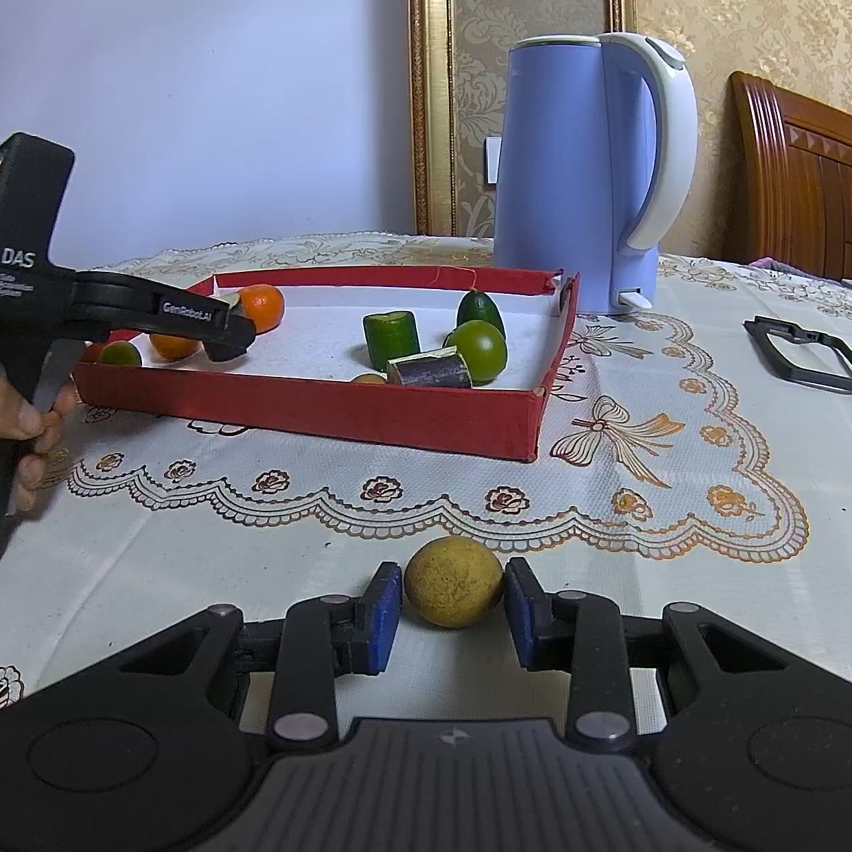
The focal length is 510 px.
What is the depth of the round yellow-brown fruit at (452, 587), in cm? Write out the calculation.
True size ≈ 2.9 cm
Opposite edges: (451, 629), (455, 536)
Apparent size = sqrt((455 - 451)^2 + (629 - 536)^2) = 93 px
Depth = focal length * true size / apparent size = 510 * 2.9 / 93 = 15.9 cm
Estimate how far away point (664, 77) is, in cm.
25.2
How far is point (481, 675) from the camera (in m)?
0.14
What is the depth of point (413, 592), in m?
0.15
